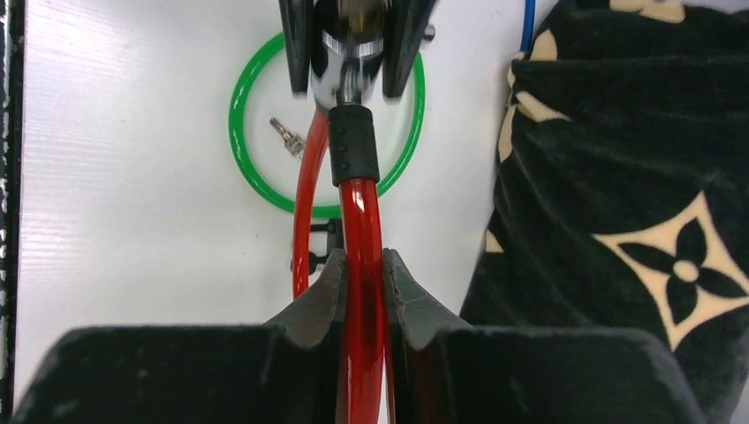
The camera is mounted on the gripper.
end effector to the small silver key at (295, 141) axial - 8.1 inches.
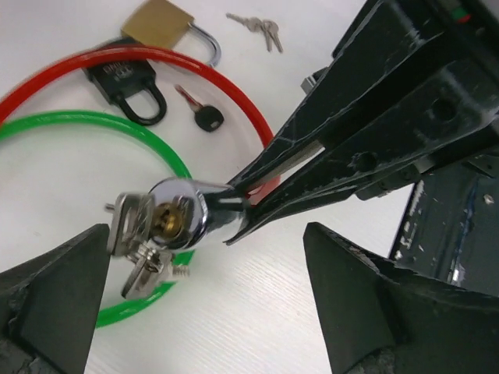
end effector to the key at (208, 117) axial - 7.3 inches.
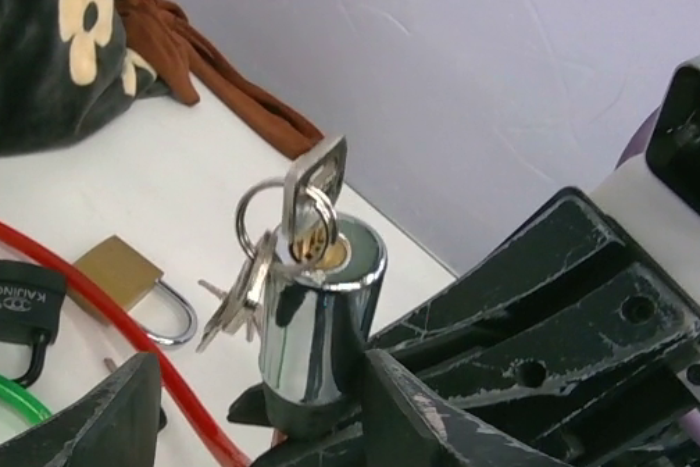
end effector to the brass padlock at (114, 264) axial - 8.7 inches.
